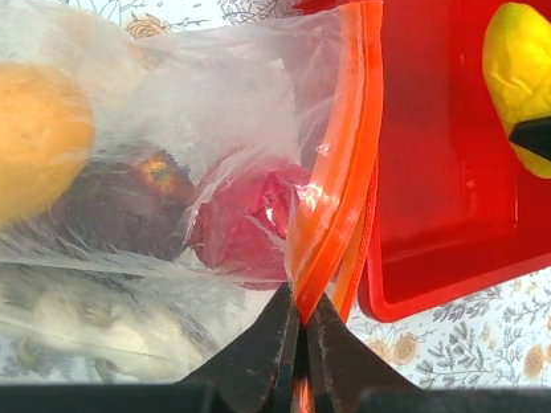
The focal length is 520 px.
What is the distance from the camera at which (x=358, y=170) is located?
127 millimetres

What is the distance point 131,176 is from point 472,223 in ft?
1.19

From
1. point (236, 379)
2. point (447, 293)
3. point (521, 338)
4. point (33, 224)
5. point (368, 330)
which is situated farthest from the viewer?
point (521, 338)

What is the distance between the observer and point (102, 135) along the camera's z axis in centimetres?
25.0

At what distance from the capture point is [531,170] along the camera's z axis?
33.7 cm

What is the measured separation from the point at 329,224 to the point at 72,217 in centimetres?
15.2

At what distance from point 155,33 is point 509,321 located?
458 millimetres

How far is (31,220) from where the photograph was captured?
0.23 m

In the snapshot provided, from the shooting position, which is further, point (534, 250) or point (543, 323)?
point (543, 323)

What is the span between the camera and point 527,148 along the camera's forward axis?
31.2 centimetres

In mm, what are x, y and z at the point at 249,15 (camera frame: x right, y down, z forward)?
(-17, -131, 364)

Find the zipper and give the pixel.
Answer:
(338, 135)

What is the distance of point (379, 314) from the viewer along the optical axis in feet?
1.10

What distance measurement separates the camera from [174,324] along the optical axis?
0.856 ft

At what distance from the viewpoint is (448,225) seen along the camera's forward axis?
18.71 inches

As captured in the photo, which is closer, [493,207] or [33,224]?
[33,224]

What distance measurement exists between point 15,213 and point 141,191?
54 mm

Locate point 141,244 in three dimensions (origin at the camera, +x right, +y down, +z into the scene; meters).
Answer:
(-0.059, 0.017, 0.232)

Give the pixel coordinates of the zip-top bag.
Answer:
(159, 69)
